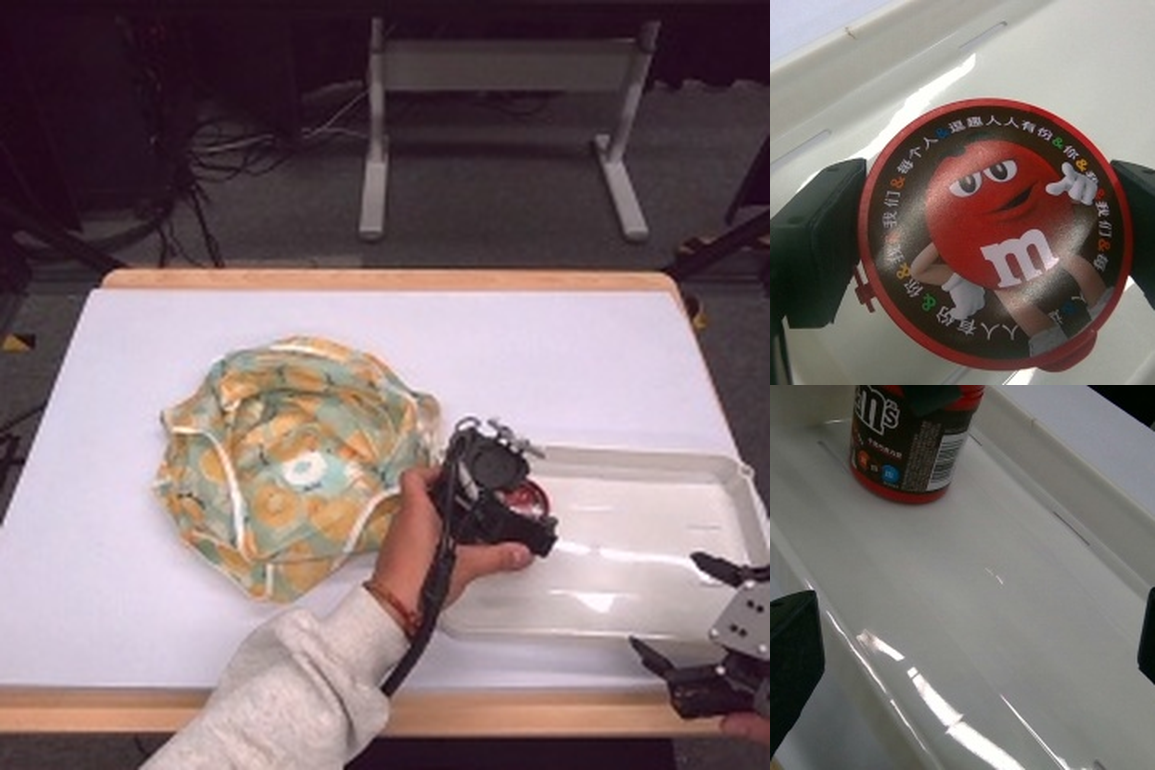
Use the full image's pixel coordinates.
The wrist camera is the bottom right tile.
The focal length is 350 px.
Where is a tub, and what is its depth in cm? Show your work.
Position in the image: (912, 440)
Edges: (850, 438), (961, 446)
Span in the image = √((961 - 850)² + (446 - 438)²) = 111 px
Real span ≈ 6.2 cm
Distance from the camera = focal length × real span / span in the image = 350 × 6.2 / 111 = 19.5 cm
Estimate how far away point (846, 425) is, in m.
0.239
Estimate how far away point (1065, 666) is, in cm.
17.6
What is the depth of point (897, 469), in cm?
19.2
